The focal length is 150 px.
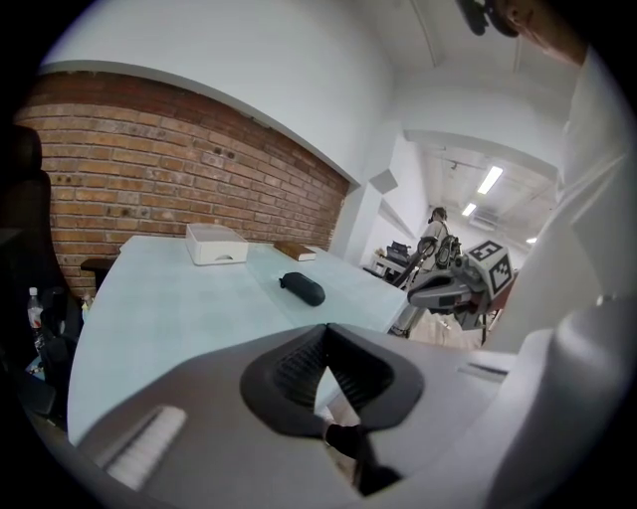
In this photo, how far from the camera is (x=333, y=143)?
889 millimetres

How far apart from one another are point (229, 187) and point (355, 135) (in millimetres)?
1014

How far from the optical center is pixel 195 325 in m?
0.23

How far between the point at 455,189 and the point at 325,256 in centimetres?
451.9

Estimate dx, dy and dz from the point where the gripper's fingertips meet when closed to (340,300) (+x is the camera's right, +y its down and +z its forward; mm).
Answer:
(65, 121, 415)

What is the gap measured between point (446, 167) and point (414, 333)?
11.234ft

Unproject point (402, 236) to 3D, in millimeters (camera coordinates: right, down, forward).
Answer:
(2240, -456, 3804)

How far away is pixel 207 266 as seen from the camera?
434 millimetres

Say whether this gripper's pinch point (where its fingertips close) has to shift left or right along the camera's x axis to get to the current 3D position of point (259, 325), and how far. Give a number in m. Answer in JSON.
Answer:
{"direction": "left", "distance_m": 0.145}

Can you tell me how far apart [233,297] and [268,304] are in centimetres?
9.5

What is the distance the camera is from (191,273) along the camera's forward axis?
367mm

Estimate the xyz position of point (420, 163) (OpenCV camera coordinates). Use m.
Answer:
(2.043, -1.835, 2.476)

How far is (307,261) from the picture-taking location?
82.8 cm

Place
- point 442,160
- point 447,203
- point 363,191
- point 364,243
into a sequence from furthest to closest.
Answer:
point 447,203, point 442,160, point 364,243, point 363,191

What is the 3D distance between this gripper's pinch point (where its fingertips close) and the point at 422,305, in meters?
0.20

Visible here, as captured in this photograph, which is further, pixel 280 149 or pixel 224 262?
pixel 280 149

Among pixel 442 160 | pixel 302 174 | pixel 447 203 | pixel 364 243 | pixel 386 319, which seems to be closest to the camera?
pixel 386 319

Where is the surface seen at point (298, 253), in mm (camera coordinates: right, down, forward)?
(-120, 2, 785)

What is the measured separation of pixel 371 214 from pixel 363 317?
1.27m

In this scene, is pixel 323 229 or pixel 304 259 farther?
pixel 323 229

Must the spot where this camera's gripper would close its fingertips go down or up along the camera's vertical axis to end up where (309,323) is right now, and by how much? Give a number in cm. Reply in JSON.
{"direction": "down", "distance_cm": 12.9}

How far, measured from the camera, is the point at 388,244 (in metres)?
3.03

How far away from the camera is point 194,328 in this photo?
221 mm

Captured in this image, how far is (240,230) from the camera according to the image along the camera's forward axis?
811 mm

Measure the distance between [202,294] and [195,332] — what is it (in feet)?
0.41

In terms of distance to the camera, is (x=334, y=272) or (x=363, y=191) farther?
(x=363, y=191)

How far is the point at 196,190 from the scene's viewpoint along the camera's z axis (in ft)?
1.85
